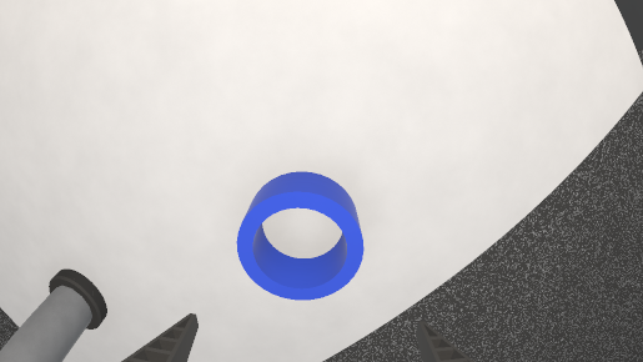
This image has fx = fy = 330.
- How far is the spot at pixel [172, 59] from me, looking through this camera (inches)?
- 10.0 in
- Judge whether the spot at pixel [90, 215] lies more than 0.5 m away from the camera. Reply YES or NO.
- NO
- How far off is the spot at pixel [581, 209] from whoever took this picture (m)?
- 1.266 m
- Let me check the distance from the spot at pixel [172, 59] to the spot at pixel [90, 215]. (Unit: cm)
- 19.7 cm
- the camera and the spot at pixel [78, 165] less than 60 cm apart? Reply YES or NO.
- YES
